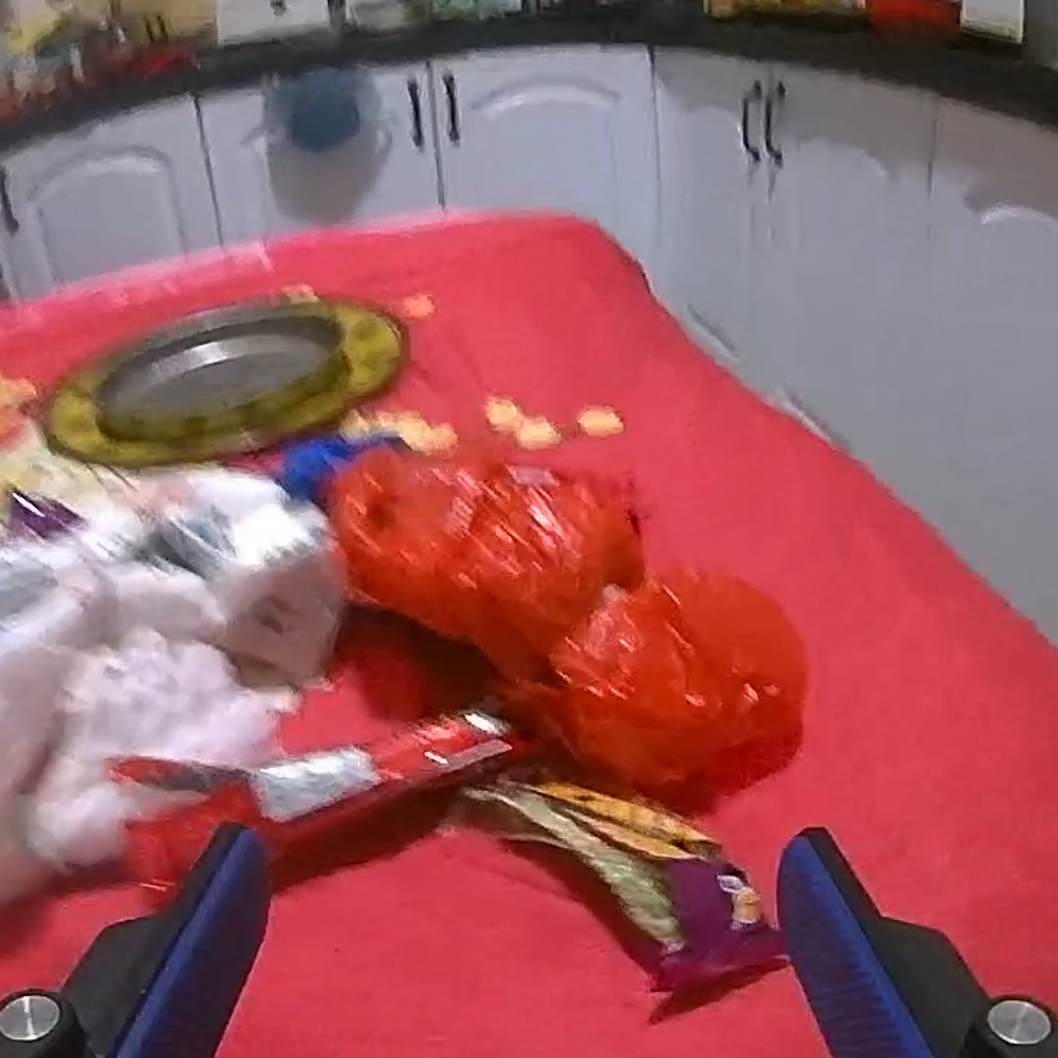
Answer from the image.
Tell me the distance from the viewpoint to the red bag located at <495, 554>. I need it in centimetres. around 21.1 centimetres
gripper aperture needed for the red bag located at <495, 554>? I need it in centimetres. around 5.0 centimetres
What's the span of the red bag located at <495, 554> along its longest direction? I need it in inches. around 2.9 inches
